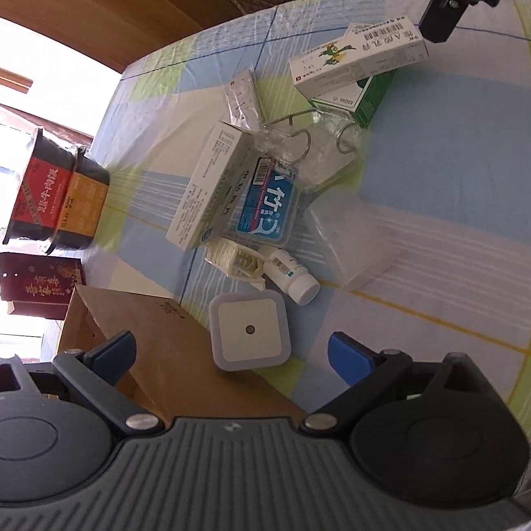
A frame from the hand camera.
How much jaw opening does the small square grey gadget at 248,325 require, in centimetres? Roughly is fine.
6
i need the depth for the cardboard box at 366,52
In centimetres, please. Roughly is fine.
18
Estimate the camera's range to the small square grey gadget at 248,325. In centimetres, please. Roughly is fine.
24
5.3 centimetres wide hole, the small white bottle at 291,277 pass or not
yes
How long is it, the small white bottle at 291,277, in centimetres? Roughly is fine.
6
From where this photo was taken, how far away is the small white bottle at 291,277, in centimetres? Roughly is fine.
24
